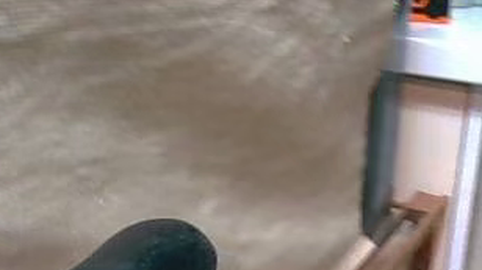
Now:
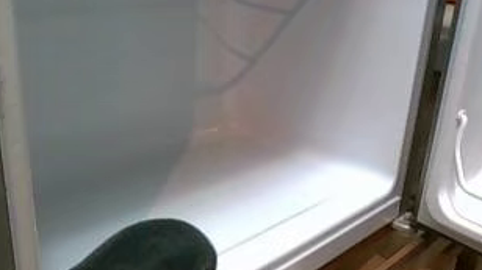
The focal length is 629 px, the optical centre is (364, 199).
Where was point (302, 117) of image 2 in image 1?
hidden
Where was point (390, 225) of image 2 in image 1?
hidden
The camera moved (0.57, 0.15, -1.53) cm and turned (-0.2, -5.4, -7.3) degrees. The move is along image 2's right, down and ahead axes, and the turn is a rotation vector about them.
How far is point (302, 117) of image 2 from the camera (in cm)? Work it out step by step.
In image 1: hidden, so can't triangulate
Estimated depth ≈ 58.9 cm
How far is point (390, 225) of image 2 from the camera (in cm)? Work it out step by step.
In image 1: hidden, so can't triangulate
Estimated depth ≈ 56.4 cm
